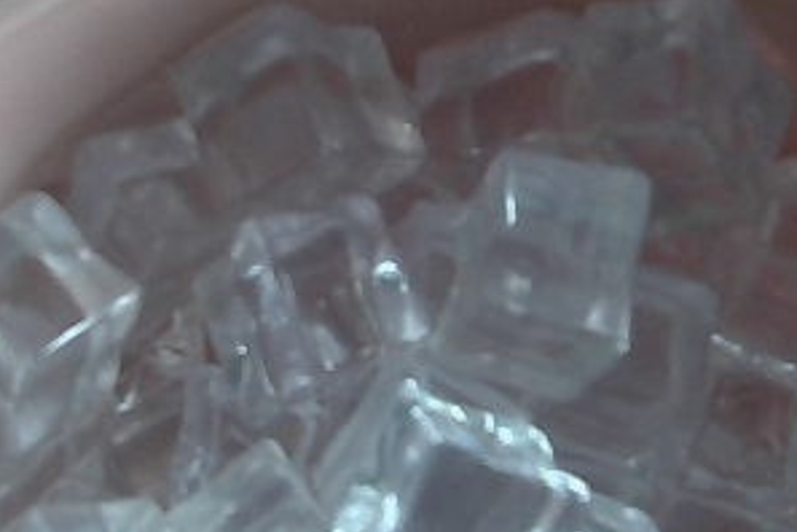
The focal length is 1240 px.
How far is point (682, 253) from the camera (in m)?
0.166
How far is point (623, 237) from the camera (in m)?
0.150
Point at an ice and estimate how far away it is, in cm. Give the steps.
Location: (535, 321)
Endpoints: (515, 393), (580, 163)
Apparent span = √((580 − 515)² + (393 − 163)²) = 239 px
True span ≈ 3.0 cm
Distance = focal length × true span ÷ apparent span = 1240 × 3.0 ÷ 239 = 15.6 cm
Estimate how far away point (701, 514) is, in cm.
17.1
